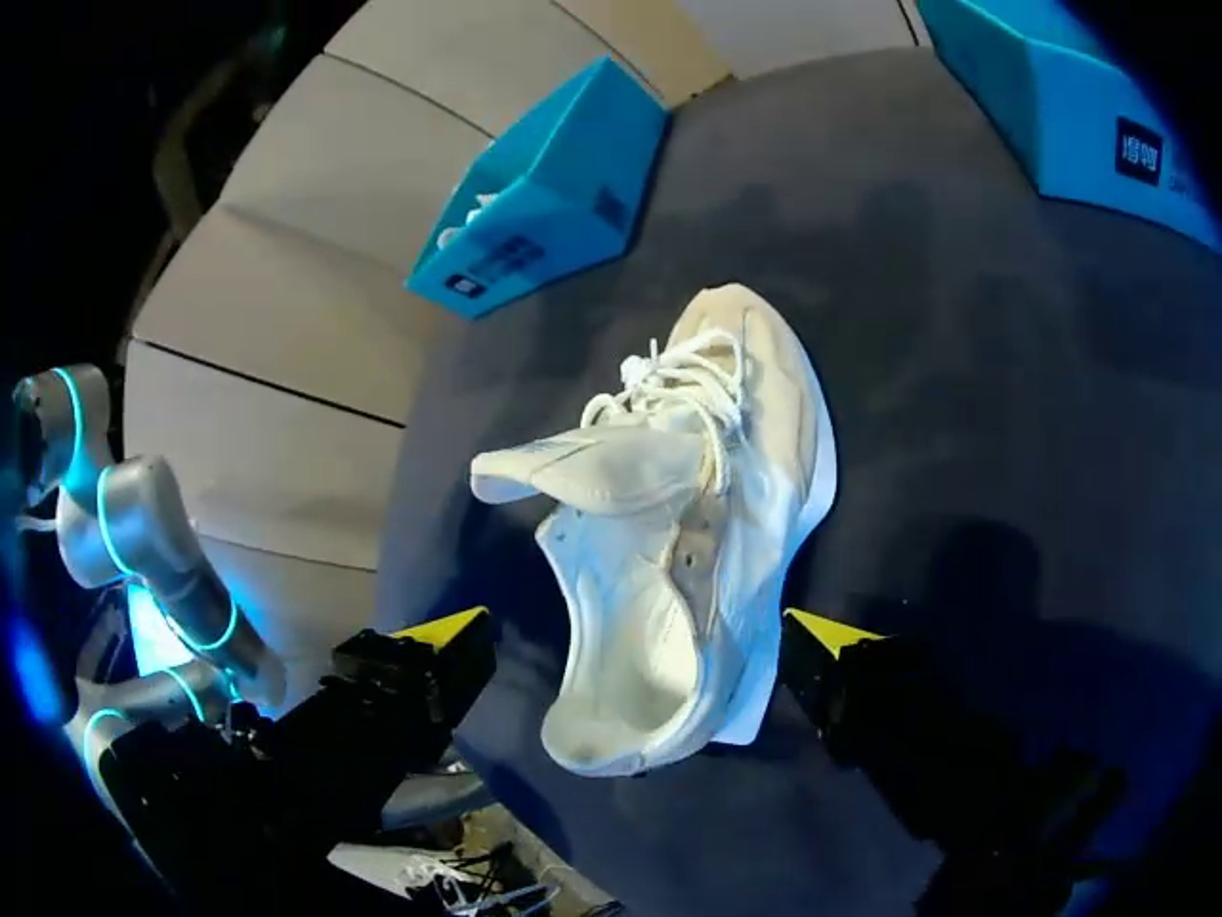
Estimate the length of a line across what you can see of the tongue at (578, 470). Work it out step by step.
Actual size ≈ 8.3 cm
Endpoints: (472, 470), (701, 470)
Apparent size = 701 − 472 = 229 px
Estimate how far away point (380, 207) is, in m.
1.215
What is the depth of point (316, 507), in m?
1.225
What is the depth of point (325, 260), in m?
1.136
